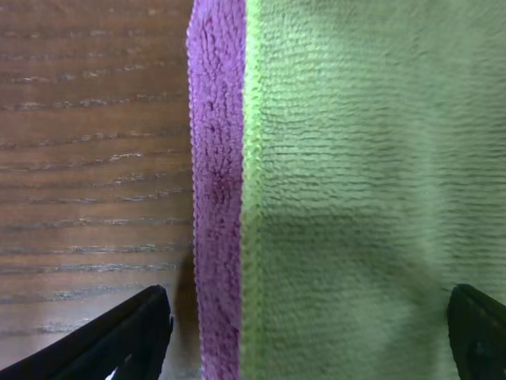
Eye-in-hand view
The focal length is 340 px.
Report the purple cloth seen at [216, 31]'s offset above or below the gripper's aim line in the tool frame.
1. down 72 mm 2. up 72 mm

2.

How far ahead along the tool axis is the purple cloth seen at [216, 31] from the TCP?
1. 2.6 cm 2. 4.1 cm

2.

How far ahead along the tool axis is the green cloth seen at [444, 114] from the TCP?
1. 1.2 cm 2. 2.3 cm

2.

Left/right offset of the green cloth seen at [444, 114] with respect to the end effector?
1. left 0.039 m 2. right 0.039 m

2.

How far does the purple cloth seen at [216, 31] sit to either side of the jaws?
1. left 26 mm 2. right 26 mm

1.

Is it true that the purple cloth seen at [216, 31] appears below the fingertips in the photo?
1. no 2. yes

1.

